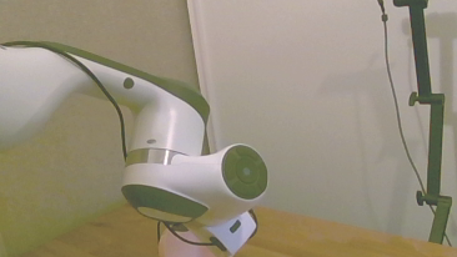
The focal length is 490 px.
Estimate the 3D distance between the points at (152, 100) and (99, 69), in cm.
8.5
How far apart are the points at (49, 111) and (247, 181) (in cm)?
23.7
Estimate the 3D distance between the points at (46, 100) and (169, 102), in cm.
17.0
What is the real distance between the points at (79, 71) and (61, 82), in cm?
3.1
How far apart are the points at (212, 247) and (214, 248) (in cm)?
0.3
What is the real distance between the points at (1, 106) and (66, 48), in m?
0.116
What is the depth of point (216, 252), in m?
0.782
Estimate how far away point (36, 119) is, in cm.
47.6
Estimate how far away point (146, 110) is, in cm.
62.4
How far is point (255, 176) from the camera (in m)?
0.597
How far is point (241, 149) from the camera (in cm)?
60.1
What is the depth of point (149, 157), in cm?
59.2
